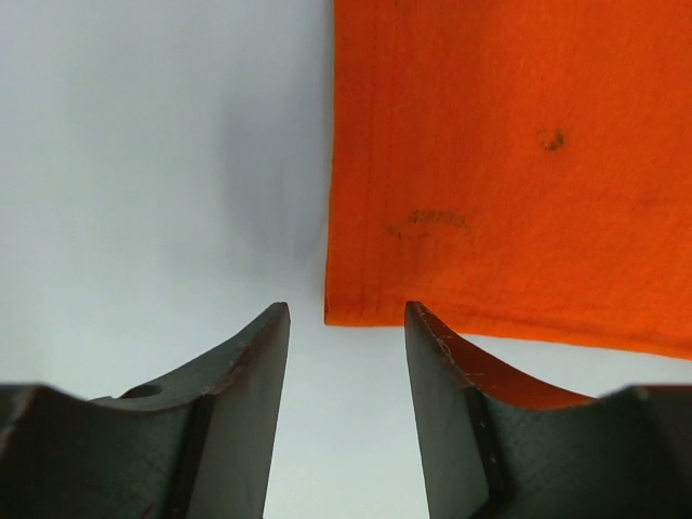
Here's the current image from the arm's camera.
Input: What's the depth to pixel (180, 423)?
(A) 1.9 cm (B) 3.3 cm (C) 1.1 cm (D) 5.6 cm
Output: D
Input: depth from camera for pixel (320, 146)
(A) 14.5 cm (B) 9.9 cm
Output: A
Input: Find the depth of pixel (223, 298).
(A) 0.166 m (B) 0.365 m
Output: A
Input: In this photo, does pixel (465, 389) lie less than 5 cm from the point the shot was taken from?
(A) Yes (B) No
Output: B
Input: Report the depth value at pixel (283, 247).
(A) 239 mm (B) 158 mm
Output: B
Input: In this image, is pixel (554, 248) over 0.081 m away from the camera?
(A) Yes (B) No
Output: A
